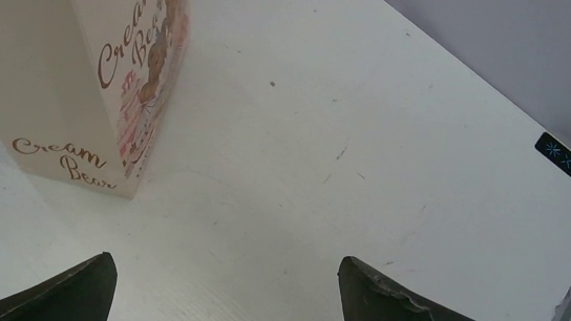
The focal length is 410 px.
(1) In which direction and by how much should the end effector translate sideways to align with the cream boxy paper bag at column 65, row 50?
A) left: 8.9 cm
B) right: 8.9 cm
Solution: A
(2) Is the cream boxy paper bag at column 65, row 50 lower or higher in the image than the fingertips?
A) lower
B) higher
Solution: B
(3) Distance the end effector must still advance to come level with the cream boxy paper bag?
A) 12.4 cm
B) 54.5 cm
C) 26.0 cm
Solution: A
